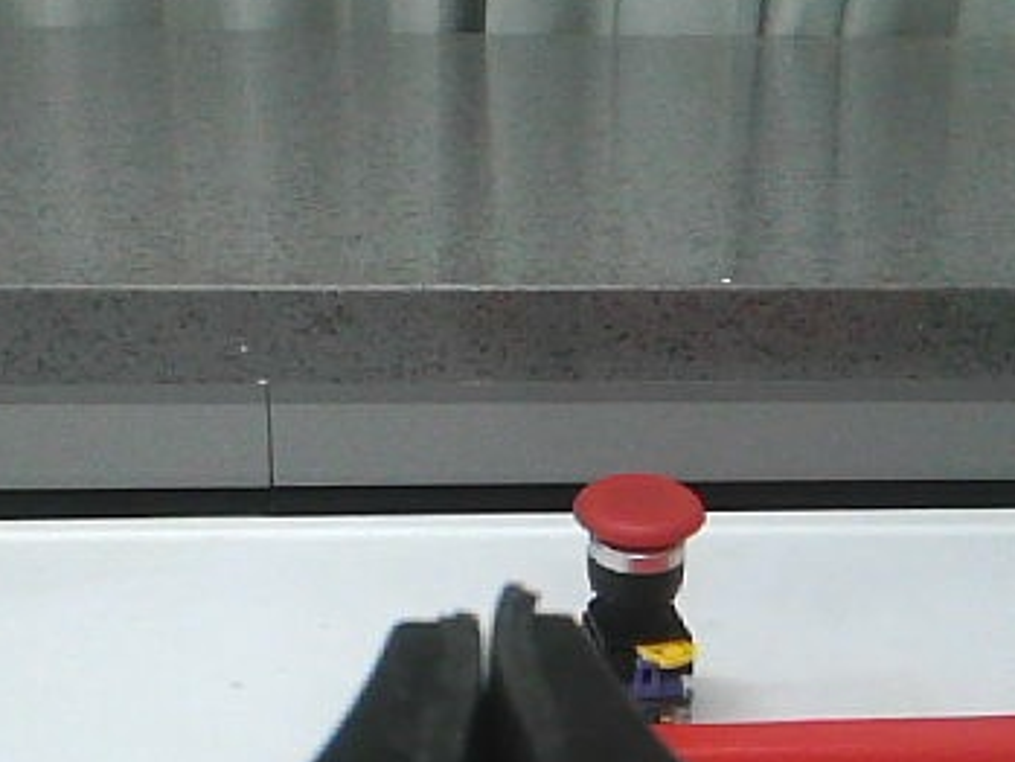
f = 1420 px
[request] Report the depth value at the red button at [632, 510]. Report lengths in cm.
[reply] 41.9 cm
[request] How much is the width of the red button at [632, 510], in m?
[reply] 0.038 m
